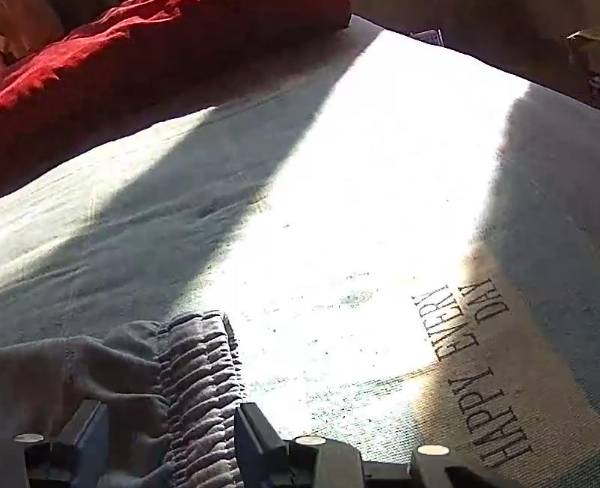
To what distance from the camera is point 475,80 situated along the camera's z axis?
0.57 m

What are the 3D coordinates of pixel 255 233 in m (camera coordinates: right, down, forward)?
(-0.033, -0.008, 0.417)

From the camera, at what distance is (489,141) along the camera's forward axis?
1.433 feet

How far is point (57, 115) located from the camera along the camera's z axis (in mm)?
819

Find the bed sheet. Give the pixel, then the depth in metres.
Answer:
[343, 192], 0.430 metres

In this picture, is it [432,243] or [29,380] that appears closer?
[29,380]

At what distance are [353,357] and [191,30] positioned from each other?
70.3 cm

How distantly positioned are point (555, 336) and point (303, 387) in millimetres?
131

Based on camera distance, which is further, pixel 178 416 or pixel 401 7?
pixel 401 7

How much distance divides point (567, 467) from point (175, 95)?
79.6cm

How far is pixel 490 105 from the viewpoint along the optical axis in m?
0.50

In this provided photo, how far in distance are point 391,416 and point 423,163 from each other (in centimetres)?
24.4

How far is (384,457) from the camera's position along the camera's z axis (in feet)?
0.74

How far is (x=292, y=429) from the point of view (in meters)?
0.25

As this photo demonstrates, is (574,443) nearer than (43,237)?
Yes

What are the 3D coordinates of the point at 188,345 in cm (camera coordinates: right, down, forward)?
(-5.1, 4.7, 25.1)

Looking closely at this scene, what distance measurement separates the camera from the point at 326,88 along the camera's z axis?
66.4 centimetres

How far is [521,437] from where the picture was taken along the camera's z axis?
0.21m

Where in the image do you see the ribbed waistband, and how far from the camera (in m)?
(200, 409), 0.222 m
